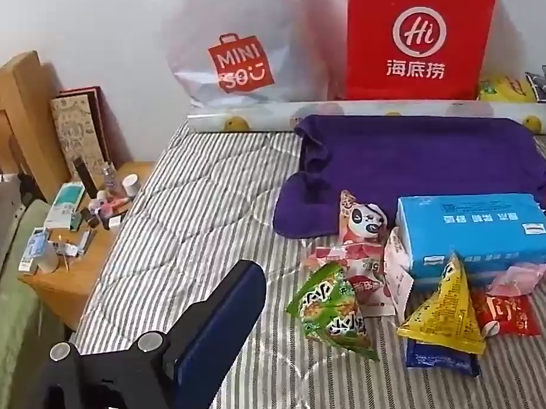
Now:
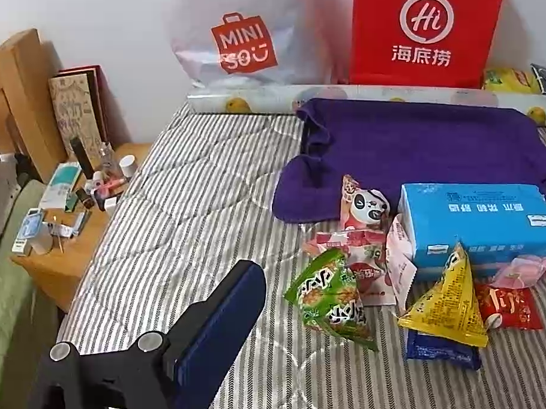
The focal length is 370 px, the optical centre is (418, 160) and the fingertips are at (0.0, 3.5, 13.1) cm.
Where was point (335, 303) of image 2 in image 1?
[335, 315]
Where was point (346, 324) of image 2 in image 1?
[346, 335]
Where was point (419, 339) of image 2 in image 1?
[418, 348]
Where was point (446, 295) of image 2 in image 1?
[443, 305]
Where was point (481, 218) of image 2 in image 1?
[476, 228]
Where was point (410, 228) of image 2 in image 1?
[407, 241]
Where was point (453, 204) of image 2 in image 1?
[448, 215]
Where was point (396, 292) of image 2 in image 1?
[394, 302]
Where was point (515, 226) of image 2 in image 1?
[510, 235]
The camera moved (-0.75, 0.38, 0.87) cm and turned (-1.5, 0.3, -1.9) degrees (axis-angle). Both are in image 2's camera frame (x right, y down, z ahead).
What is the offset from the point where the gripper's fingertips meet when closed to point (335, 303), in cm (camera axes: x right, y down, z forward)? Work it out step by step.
Match in image 1: (335, 315)
Lens distortion: too large to triangulate
Depth by eye ≈ 26.4 cm
Right of the camera ≈ -6.3 cm
Down from the camera ≈ 11.0 cm
From the fingertips = (right, down, depth) - fingertips = (-6.3, 11.0, 26.4) - (0.0, 3.5, 13.1) = (-6.3, 7.5, 13.3) cm
If I closed now, would that point be between the fingertips? no
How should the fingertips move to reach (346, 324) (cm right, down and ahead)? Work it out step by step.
Match in image 1: (346, 335)
Lens distortion: too large to triangulate
Depth by eye ≈ 25.6 cm
Right of the camera ≈ -5.4 cm
Down from the camera ≈ 12.3 cm
From the fingertips = (right, down, depth) - fingertips = (-5.4, 12.3, 25.6) - (0.0, 3.5, 13.1) = (-5.4, 8.8, 12.5) cm
If I closed now, would that point be between the fingertips? no
